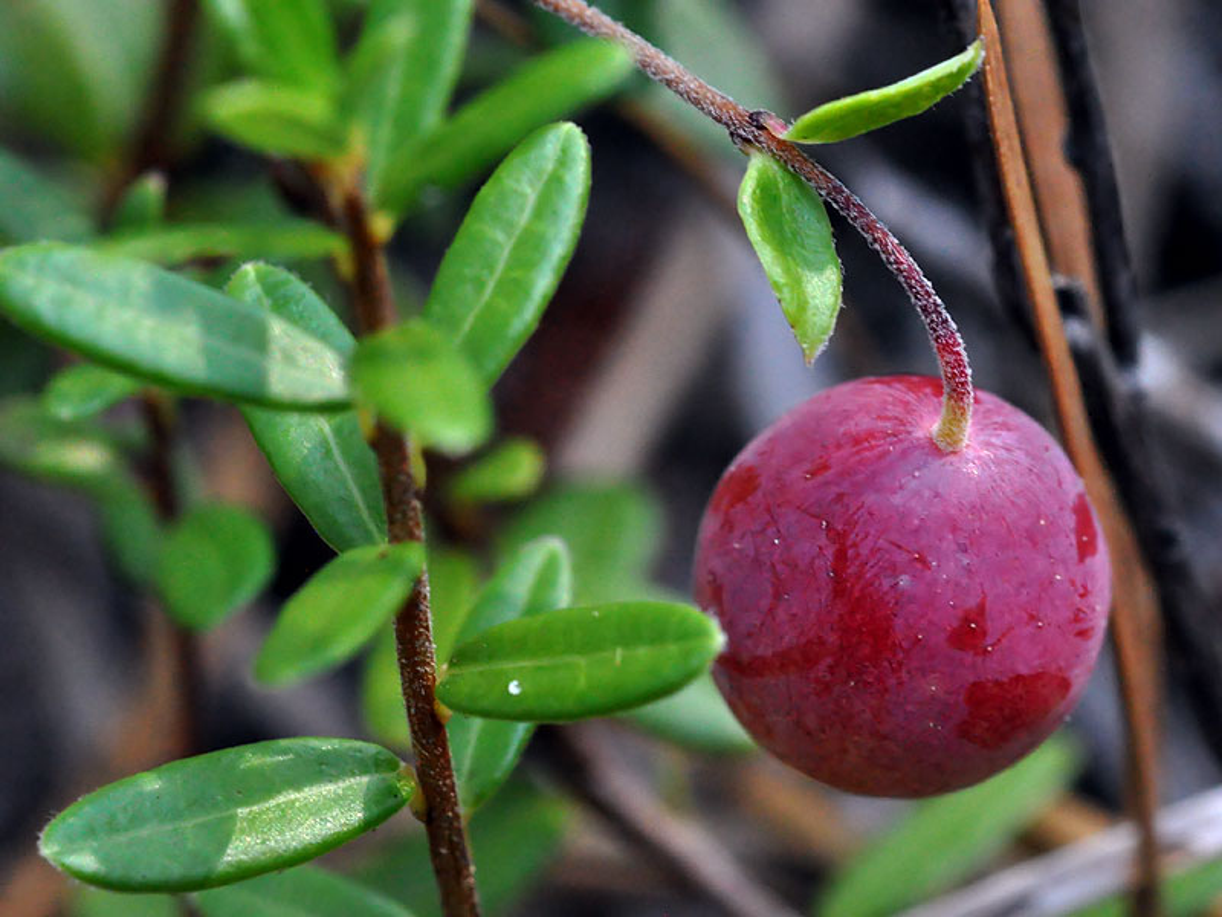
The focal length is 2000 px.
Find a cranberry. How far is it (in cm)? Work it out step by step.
Location: (903, 587)
Edge pixels: (796, 410), (1007, 764)
Apparent span = √((1007 - 796)² + (764 - 410)²) = 412 px
True span ≈ 1.3 cm
Depth = focal length · true span / apparent span = 2000 · 1.3 / 412 = 6.3 cm
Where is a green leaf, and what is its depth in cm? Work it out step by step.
Location: (228, 815)
Edge pixels: (42, 852), (408, 778)
Apparent span = √((408 - 42)² + (852 - 778)²) = 373 px
True span ≈ 1.2 cm
Depth = focal length · true span / apparent span = 2000 · 1.2 / 373 = 6.4 cm
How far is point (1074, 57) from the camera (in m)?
0.073
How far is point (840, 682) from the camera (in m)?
0.065
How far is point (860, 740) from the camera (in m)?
0.066
